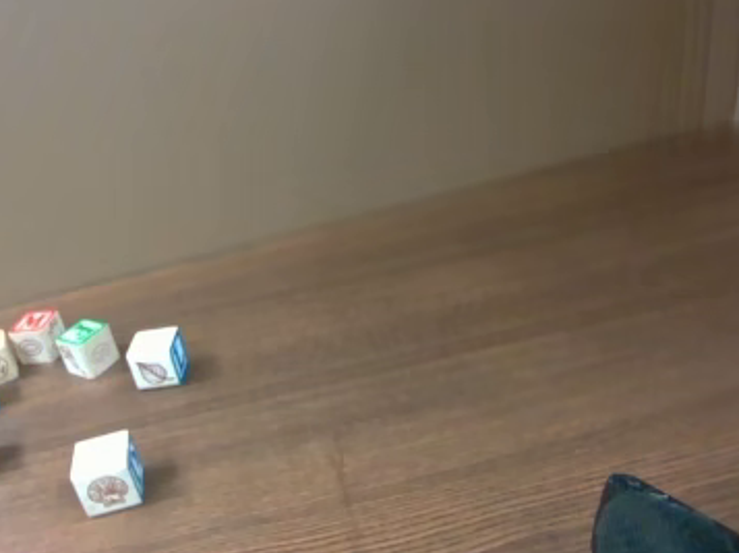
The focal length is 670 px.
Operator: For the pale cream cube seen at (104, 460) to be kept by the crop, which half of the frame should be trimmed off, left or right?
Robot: right
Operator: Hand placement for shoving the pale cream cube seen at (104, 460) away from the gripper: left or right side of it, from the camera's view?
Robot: right
